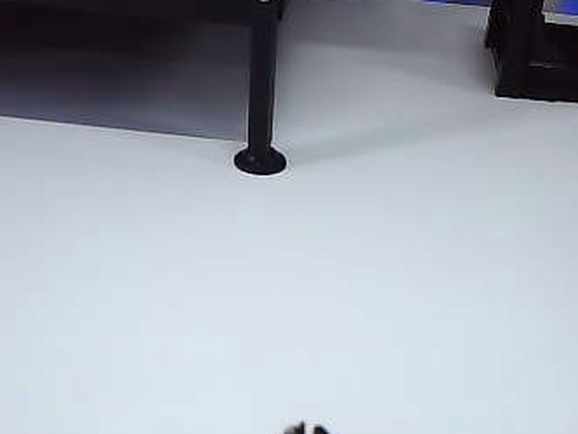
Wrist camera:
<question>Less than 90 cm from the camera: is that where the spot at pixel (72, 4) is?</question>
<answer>Yes</answer>
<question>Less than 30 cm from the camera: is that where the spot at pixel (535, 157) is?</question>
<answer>No</answer>
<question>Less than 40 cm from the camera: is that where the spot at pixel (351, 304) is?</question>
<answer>Yes</answer>
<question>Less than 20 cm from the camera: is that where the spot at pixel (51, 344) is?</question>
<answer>No</answer>
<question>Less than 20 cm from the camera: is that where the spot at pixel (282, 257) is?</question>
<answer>No</answer>
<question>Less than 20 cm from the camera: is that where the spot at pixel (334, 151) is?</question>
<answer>No</answer>
